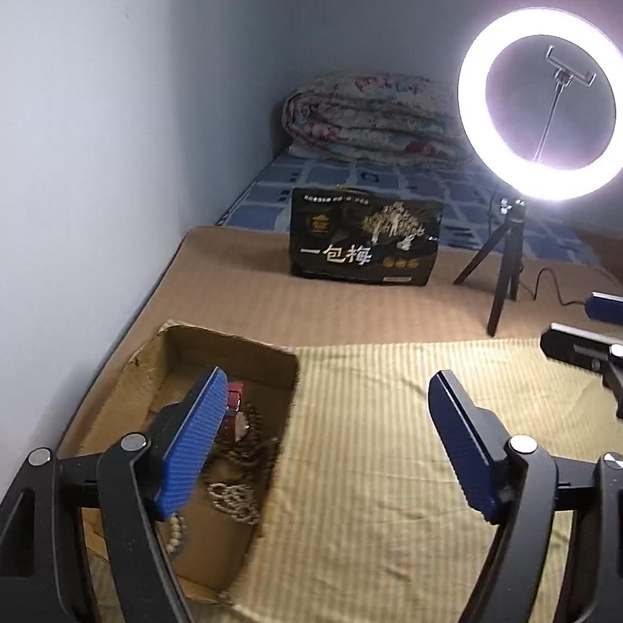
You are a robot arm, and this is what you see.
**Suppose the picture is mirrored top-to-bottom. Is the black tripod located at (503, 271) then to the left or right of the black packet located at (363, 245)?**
right

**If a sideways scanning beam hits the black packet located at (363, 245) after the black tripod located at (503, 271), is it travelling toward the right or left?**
left

